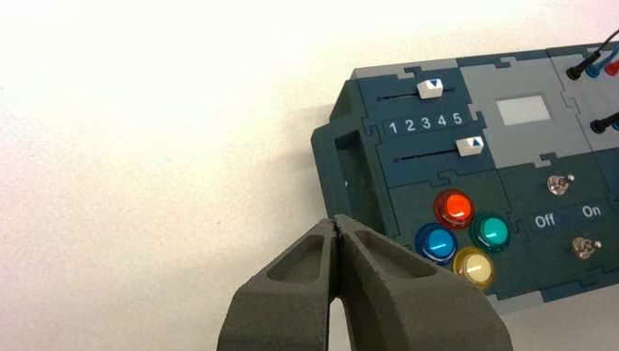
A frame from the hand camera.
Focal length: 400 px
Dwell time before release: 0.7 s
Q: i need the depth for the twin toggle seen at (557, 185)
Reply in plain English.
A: About 34.0 cm from the camera.
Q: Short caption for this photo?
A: Gripper beside a control panel
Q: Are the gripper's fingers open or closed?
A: The gripper's fingers are closed together.
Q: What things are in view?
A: A gripper and a dark panel with buttons, sliders, toggle switches, a small display and plugged-in cables on a pale surface.
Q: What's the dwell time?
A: 0.7 s
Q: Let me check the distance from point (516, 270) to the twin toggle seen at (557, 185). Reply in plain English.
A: About 8.6 cm, straight-line.
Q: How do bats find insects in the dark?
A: Many bats use echolocation, making high-pitched calls and listening for the echoes.
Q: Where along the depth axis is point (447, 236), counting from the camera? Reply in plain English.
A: Point (447, 236) sits about 30.6 cm away.
